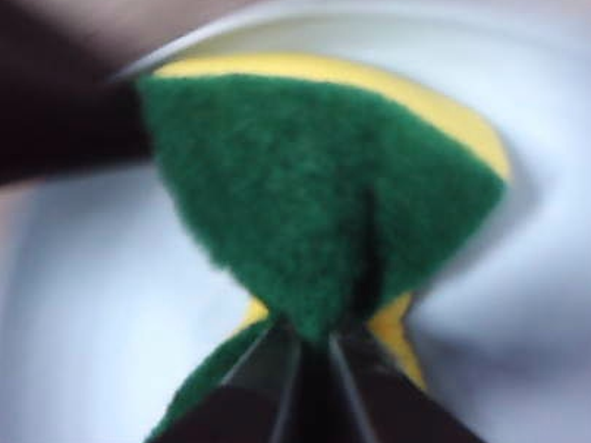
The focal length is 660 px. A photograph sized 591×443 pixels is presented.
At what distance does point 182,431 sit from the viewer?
0.283ft

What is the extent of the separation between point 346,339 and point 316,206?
0.134 feet

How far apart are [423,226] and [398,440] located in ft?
0.326

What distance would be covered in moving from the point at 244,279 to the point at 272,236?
0.011 meters

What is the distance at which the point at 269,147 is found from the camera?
16.1cm

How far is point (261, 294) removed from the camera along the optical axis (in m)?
0.140

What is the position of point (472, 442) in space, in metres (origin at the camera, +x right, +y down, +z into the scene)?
(0.022, 0.027, 0.083)

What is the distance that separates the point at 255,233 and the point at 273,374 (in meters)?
0.051

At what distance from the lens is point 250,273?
0.144 m

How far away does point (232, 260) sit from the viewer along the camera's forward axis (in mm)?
148

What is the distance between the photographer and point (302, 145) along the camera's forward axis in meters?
0.160

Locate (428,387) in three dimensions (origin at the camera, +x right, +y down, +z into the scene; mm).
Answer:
(54, 67, 268)

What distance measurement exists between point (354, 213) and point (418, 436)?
2.85 inches

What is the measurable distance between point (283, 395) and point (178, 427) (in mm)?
16

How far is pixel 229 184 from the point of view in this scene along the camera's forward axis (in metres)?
0.159

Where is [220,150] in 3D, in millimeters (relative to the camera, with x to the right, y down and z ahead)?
(-19, -18, 166)

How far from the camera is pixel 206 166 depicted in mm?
165

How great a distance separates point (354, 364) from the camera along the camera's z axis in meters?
0.105
